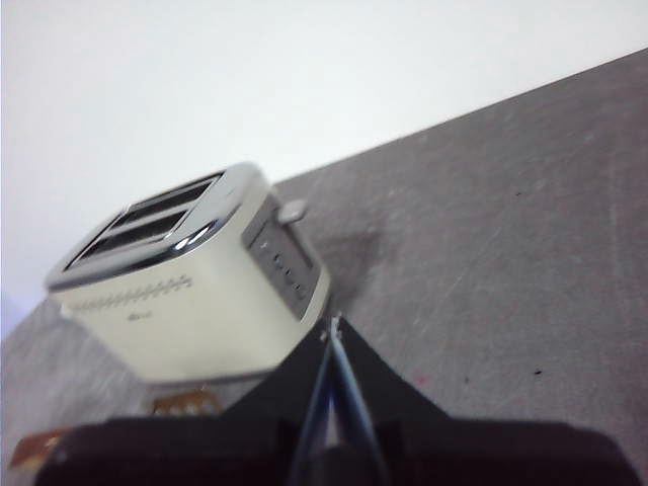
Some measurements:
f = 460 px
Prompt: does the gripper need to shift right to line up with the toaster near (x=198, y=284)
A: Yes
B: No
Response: B: No

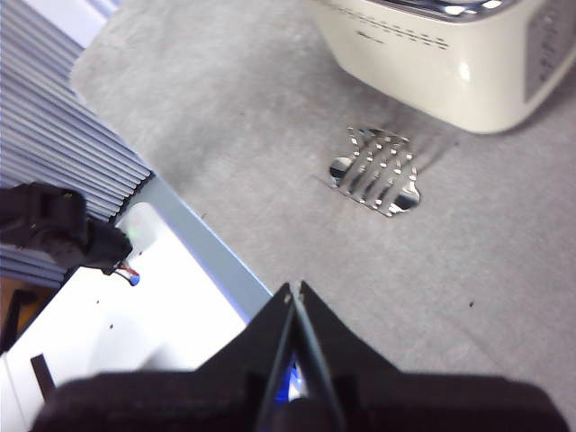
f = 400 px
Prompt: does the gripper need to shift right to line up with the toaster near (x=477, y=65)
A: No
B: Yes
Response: B: Yes

